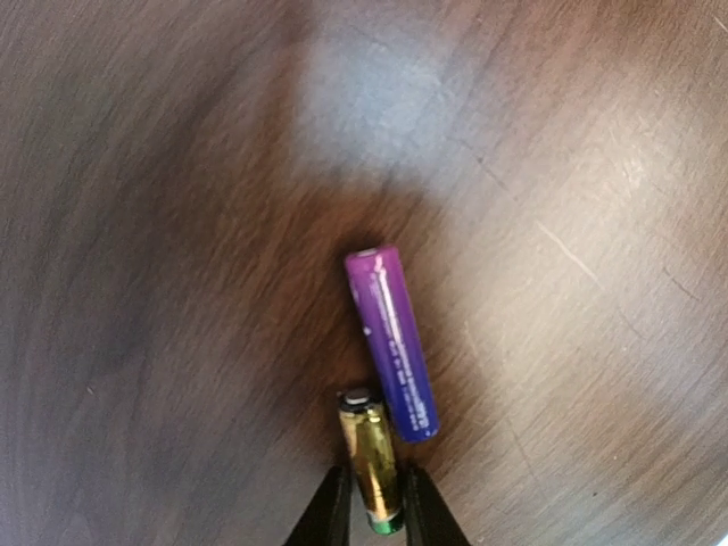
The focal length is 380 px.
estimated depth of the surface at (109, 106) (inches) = 2.8
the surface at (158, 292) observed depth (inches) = 3.2
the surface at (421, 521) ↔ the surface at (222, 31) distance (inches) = 4.4
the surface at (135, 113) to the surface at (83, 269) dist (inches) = 1.7
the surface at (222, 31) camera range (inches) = 2.7
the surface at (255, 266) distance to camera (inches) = 3.2
